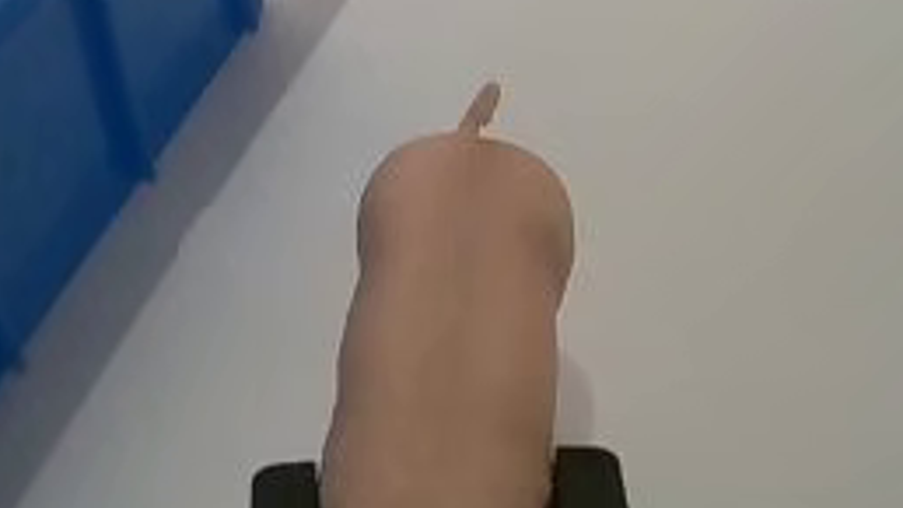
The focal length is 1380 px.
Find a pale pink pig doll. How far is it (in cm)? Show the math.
Location: (456, 324)
Endpoints: (330, 431), (550, 450)
Apparent span = sqrt((550 - 330)**2 + (450 - 431)**2) = 221 px
Physical span ~ 2.7 cm
Distance = focal length * physical span / apparent span = 1380 * 2.7 / 221 = 16.9 cm
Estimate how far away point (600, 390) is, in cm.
23.2
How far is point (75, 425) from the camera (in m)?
0.228
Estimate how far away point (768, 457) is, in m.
0.222
